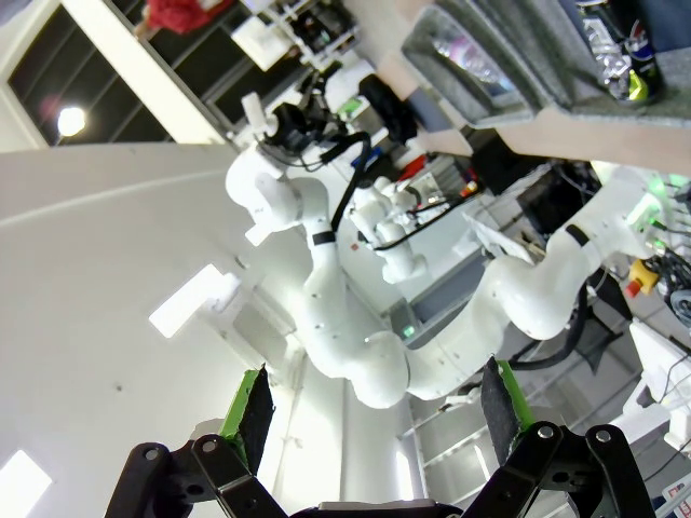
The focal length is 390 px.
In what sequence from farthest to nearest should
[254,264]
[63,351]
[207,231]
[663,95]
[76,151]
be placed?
[254,264] → [207,231] → [76,151] → [63,351] → [663,95]

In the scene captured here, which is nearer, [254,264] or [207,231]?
[207,231]

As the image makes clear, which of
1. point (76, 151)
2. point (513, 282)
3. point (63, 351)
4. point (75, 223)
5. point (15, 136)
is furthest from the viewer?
point (15, 136)

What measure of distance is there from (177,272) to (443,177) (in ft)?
6.014

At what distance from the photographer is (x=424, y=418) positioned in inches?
151.20

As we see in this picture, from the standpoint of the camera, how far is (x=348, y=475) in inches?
100.72

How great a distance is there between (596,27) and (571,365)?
3212mm

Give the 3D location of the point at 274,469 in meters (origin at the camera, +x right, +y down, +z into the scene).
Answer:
(-0.389, 1.138, 2.036)

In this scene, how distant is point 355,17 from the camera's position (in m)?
3.968

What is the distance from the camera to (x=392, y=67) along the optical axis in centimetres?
175.9

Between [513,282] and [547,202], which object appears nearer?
[513,282]

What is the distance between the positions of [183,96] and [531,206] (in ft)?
16.636

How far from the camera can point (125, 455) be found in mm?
1352

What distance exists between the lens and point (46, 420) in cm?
113.3

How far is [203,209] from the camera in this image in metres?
3.567

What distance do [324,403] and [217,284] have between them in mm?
1243

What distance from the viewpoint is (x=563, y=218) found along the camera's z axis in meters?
2.529

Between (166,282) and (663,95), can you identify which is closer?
(663,95)

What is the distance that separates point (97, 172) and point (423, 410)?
3766 mm

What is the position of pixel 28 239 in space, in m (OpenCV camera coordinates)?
(-1.579, -0.155, 1.538)

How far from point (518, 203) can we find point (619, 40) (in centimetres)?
256.9

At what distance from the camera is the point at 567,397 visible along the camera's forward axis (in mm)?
2724

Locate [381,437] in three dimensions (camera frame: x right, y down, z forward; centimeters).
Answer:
(35.1, 153.3, 339.3)
